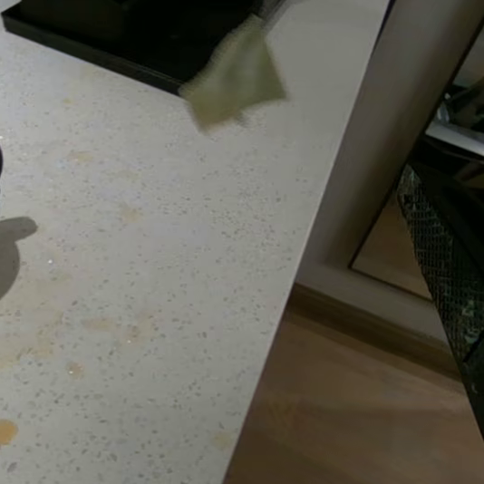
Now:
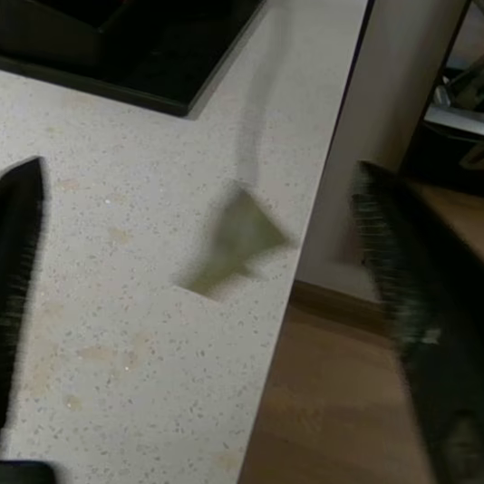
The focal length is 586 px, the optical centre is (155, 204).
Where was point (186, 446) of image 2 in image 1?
[183, 422]
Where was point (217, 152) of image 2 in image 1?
[230, 141]
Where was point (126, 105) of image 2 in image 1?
[144, 85]
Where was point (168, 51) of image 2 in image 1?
[188, 35]
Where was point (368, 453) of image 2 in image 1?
[334, 452]
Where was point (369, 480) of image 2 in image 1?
[333, 479]
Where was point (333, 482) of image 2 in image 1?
[297, 477]
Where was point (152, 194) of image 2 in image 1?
[164, 175]
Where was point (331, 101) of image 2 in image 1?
[344, 103]
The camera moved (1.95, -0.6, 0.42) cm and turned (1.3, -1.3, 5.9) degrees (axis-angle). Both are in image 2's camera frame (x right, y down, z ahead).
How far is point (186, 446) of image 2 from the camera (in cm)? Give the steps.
In image 1: (183, 422)
Lens distortion: small
Corrected for the turn = (183, 422) rotated by (-1.3, 1.3, -5.9) degrees = (220, 433)
Parallax in x = 220 - 186 = 34 px
Pixels from centre = 220 - 155 = 65 px
Depth = (focal length * move right - pixels from centre * move ahead) / parallax = (586 * 1.95 - 65 * 0.42) / 34 = (1142.7 - 27.3) / 34 = 1115.4 / 34 = 32.8 cm
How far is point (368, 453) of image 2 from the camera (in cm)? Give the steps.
In image 1: (334, 452)
Lens distortion: small
Corrected for the turn = (334, 452) rotated by (-1.3, 1.3, -5.9) degrees = (376, 449)
Parallax in x = 376 - 368 = 8 px, too small to triangulate
Estimated depth ≈ 123.0 cm
